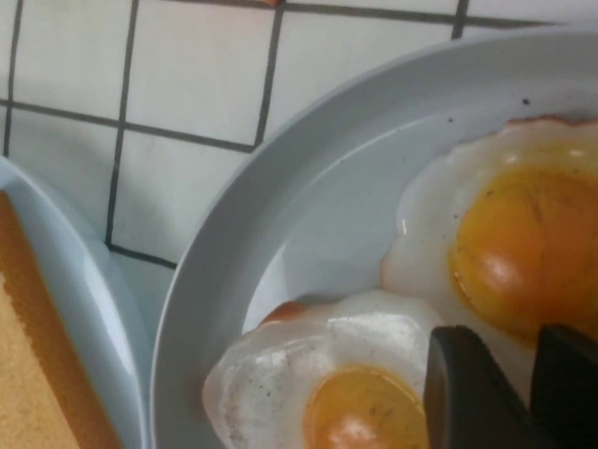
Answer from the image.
For the spot at pixel (589, 415) and the spot at pixel (282, 318), which is farther from the camera? the spot at pixel (282, 318)
Along the viewing direction, how far away is the spot at pixel (381, 209)? Answer in inches. 5.7 inches
Checking: how far is the spot at pixel (361, 97) from the spot at pixel (352, 241)? Answer in inches. 1.4 inches
Which sits in front relative to the camera, the spot at pixel (361, 97) or the spot at pixel (185, 96)? the spot at pixel (361, 97)
How far away does the spot at pixel (352, 241) sit from the point where this was shot? Answer in inches. 5.8 inches
